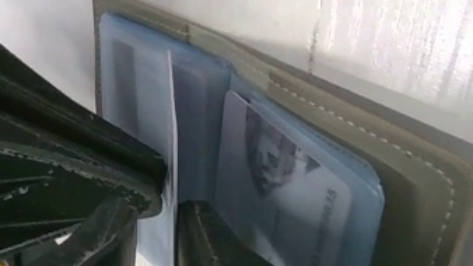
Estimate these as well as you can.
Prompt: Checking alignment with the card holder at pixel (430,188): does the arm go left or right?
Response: Right, no doubt.

